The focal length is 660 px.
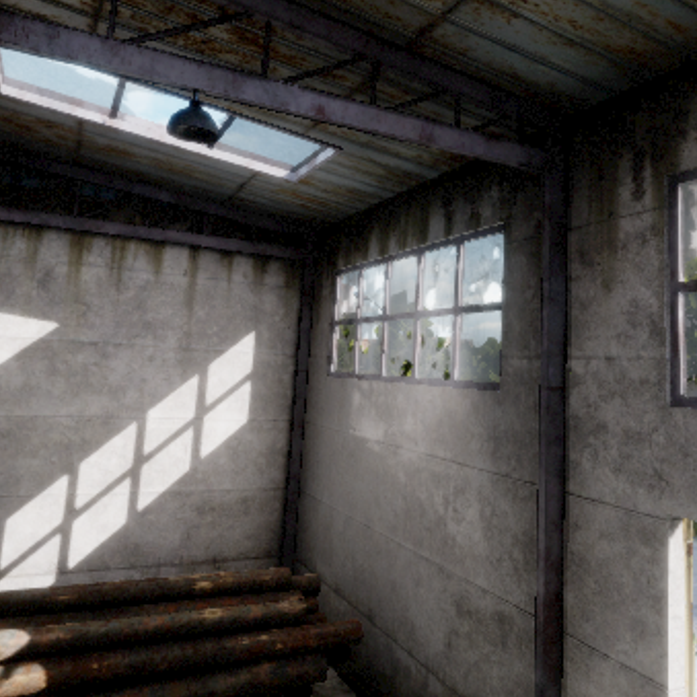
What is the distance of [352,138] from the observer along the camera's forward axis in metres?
8.68

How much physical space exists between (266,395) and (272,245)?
3093 mm

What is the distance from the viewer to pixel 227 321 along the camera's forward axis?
531 inches

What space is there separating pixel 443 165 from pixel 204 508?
816cm

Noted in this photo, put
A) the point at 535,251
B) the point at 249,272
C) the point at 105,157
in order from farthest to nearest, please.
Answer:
the point at 249,272 > the point at 105,157 > the point at 535,251

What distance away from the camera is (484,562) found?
8.07 meters

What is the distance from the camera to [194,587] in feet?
31.6

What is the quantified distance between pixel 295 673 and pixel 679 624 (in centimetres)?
523

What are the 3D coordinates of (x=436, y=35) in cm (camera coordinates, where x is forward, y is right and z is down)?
(583, 84, -295)

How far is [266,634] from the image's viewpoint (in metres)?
9.32

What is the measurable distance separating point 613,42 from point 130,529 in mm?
11386

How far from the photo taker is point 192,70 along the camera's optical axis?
534 cm

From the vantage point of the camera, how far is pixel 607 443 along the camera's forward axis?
20.8 ft

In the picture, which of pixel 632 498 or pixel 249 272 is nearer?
pixel 632 498

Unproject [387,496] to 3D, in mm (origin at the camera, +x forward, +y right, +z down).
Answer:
(10407, 638, 2197)

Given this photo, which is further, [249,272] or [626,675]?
[249,272]

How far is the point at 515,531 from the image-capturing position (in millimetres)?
7563

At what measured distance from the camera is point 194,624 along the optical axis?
903 cm

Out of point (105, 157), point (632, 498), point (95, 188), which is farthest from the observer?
point (95, 188)

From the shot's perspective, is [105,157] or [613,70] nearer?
[613,70]

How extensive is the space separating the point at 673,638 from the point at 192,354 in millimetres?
9762

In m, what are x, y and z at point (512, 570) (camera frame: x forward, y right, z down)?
(7.57, 1.86, 2.42)

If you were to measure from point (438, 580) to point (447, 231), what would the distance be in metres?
4.68
